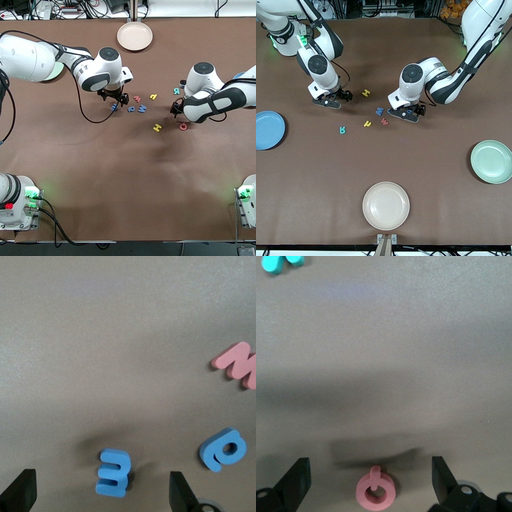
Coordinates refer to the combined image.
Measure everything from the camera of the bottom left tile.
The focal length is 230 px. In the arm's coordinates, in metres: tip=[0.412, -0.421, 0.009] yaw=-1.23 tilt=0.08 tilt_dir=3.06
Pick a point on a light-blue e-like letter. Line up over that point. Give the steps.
Light-blue e-like letter: pixel (114, 473)
Spot straight below the gripper: (104, 474)
Error right in the picture ≈ 0.008 m
Error up in the picture ≈ 0.000 m
Picture right, in the arm's axes = (cos(yaw), sin(yaw)) = (cos(-1.23), sin(-1.23)) = (0.334, -0.942)
Picture up, in the arm's axes = (-sin(yaw), cos(yaw)) = (0.942, 0.334)
Move = error right × picture right + error up × picture up = 0.008 × (0.334, -0.942) + 0.000 × (0.942, 0.334) = (0.003, -0.008) m
Goal = tip + move = (0.412, -0.421) + (0.003, -0.008) = (0.415, -0.429) m
Length of the move = √(0.003² + (-0.008)²) = 0.009 m
Lined up before moving (within 0.02 m)? 0.009 < 0.02, so yes
